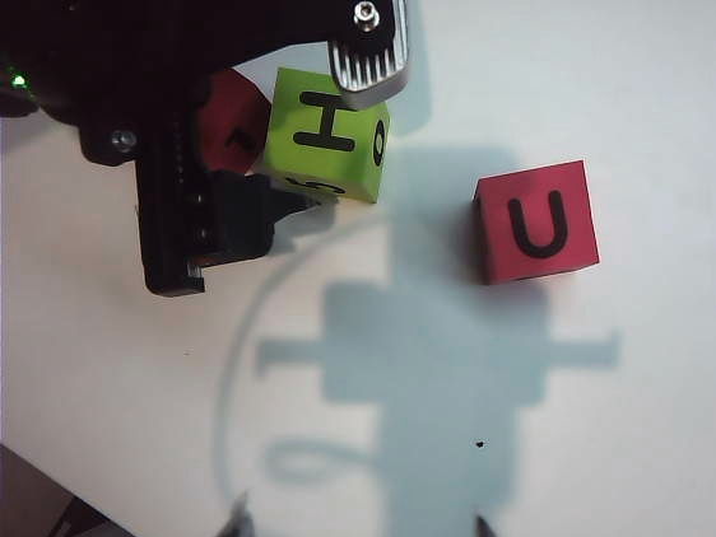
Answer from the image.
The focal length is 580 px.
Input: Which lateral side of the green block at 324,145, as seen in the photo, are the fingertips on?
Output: right
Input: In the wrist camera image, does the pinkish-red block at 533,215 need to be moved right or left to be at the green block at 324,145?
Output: left
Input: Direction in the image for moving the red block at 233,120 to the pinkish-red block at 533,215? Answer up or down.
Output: down
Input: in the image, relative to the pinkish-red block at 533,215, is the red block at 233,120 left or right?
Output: left
